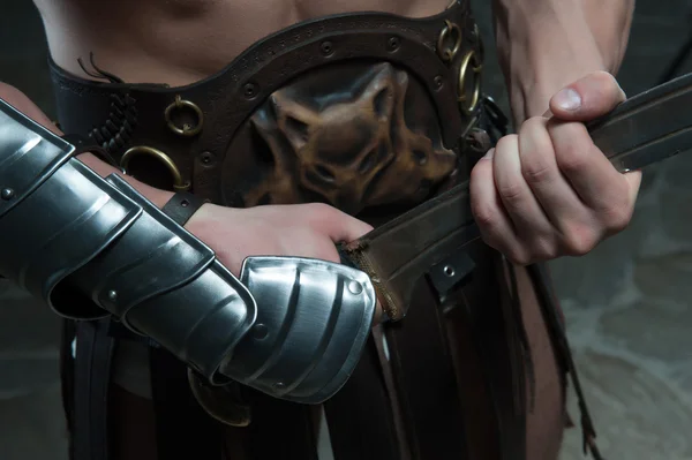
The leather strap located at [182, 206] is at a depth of 80.0 centimetres.
